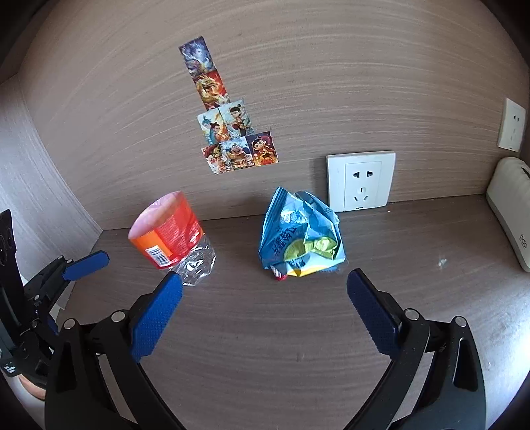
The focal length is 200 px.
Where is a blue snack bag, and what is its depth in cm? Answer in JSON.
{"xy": [300, 235], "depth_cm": 18.3}
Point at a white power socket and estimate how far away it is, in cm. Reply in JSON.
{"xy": [359, 179], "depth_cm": 22.0}
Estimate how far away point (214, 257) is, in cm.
24.9
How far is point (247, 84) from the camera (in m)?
0.166
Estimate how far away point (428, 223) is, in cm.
20.8
